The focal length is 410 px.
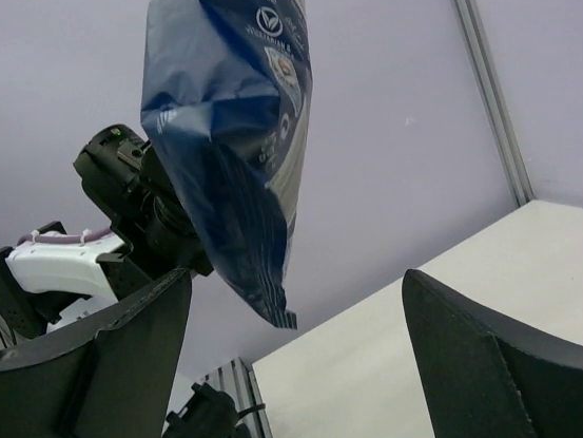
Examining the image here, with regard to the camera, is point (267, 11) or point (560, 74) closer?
point (267, 11)

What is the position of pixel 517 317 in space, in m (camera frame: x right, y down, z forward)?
(0.335, 0.146, 0.600)

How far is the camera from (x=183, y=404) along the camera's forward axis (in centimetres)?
55.0

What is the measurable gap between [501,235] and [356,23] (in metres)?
0.51

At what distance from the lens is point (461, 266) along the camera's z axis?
0.79 meters

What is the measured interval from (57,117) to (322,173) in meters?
0.48

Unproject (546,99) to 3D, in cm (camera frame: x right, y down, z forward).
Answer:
(47.5, -22.2, 75.6)

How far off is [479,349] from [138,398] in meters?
0.08

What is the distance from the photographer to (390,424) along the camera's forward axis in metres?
0.53

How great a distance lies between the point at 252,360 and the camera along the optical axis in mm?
864

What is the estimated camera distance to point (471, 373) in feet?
0.30

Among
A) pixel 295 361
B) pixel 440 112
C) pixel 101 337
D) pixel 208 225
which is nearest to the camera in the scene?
pixel 101 337

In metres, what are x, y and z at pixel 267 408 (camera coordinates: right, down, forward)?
(-0.040, 0.312, 0.673)

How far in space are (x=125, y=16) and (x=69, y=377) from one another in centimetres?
75.9

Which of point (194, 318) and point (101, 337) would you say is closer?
point (101, 337)

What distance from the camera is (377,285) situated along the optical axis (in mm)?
899

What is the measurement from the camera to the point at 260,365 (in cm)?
79.5

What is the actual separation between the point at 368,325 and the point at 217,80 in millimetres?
700

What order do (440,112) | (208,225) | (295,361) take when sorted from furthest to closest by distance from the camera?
(440,112), (295,361), (208,225)

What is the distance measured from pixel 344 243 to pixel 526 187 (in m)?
0.44

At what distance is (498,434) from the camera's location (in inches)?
3.09

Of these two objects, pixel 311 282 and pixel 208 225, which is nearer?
pixel 208 225

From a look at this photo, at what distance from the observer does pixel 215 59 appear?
0.378 feet
